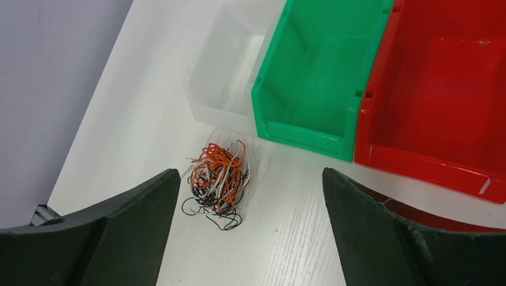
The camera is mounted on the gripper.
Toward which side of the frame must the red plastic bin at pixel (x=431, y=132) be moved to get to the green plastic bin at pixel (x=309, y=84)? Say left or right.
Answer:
Left.
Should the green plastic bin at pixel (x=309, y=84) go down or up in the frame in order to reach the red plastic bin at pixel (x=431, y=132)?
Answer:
Down.
